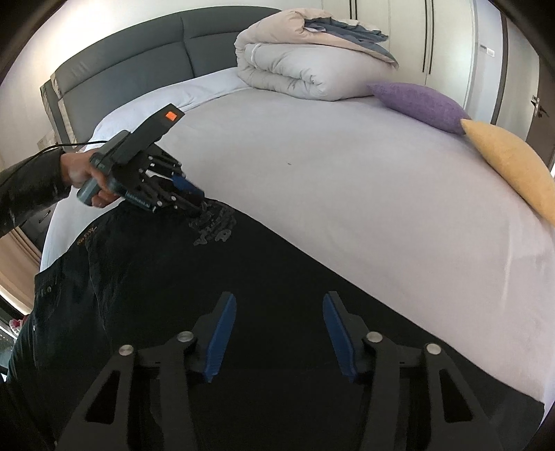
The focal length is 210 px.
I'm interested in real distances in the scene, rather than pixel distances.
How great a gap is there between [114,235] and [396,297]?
15.39 inches

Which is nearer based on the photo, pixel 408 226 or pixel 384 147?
pixel 408 226

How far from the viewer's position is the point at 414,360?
62 mm

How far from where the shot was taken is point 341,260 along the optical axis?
0.228 meters

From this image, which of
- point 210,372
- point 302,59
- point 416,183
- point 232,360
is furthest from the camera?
point 302,59

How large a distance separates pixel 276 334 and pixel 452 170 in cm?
47.6

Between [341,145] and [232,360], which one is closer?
[232,360]

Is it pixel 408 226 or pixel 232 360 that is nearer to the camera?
pixel 232 360

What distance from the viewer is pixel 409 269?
0.208 meters

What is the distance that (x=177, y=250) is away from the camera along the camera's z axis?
0.234 metres

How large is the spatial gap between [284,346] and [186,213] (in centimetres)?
20.8

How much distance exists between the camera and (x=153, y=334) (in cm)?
16.6

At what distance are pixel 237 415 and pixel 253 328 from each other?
0.258 ft

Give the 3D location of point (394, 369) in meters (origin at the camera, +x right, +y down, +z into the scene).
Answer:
(0.041, 0.046, 0.056)

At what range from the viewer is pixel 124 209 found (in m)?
0.312

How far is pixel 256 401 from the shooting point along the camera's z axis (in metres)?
0.130

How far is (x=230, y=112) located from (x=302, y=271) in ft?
2.189

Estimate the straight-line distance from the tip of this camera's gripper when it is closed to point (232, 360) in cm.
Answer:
7.8

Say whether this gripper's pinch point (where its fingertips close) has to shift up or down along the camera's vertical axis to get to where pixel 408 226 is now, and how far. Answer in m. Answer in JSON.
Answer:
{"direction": "up", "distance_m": 0.051}

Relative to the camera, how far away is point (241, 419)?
0.391 ft

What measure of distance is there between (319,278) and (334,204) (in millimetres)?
129

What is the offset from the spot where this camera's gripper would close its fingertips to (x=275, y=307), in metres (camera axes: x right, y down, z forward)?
(-0.003, 0.026, 0.054)

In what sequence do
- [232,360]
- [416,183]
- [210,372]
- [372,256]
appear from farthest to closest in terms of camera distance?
[416,183] → [372,256] → [232,360] → [210,372]

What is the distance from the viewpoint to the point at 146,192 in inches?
9.33

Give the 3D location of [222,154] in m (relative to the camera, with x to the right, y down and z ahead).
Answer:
(-0.115, -0.175, 0.421)

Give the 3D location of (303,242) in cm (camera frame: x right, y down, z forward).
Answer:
(3.1, 0.6, 25.1)

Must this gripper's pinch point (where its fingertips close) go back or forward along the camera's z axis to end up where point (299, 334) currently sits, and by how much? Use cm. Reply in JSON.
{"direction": "forward", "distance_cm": 3.7}
